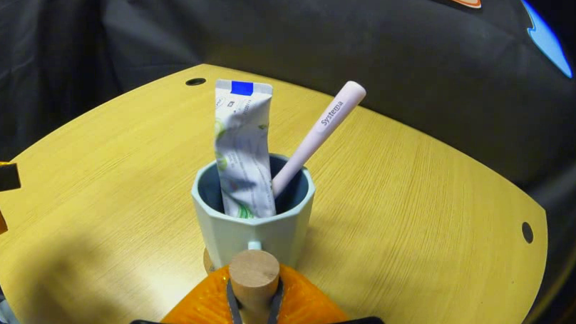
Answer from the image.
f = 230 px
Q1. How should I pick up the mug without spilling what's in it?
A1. Grip it by the handle or around its sides and keep it upright so the things inside don't fall out.

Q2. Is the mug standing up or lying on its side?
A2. The mug is standing upright.

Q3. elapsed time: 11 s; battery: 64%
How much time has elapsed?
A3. 11 seconds have elapsed.

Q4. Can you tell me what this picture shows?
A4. A pale blue mug holding a white tube and a pale pink handle marked "Systema" stands on a yellow wooden table, with an orange gripper in front of it and dark material behind.

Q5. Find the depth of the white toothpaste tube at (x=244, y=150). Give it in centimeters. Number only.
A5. 12.0

